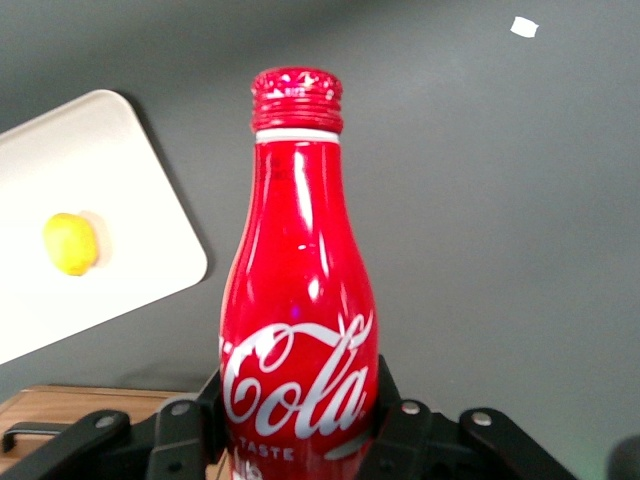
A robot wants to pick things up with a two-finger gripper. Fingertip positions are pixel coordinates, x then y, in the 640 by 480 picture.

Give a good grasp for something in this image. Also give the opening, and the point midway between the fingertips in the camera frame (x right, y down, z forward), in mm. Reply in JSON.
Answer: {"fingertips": [[40, 241], [106, 239]], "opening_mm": 87, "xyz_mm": [-326, 0, 496]}

